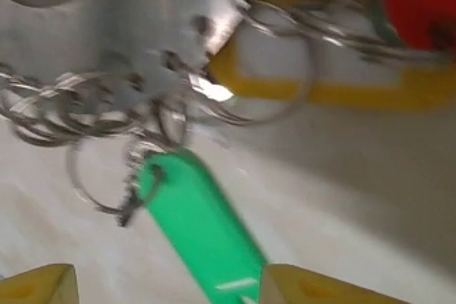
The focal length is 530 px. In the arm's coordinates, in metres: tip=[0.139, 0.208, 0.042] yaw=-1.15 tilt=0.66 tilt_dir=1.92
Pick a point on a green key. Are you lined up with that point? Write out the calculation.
Green key: pixel (201, 236)
Spot straight below the gripper: (259, 202)
Error right in the picture ~ -0.013 m
Error up in the picture ~ -0.014 m
Picture right, in the arm's axes = (cos(yaw), sin(yaw)) = (cos(-1.15), sin(-1.15)) = (0.408, -0.913)
Picture up, in the arm's axes = (-sin(yaw), cos(yaw)) = (0.913, 0.408)
Move = error right * picture right + error up * picture up = -0.013 * (0.408, -0.913) + (-0.014) * (0.913, 0.408) = (-0.018, 0.006) m
Goal = tip + move = (0.139, 0.208) + (-0.018, 0.006) = (0.121, 0.214) m
Distance to move = sqrt((-0.018)**2 + 0.006**2) = 0.019 m
Lined up (within 0.02 m)? 0.019 < 0.02, so yes
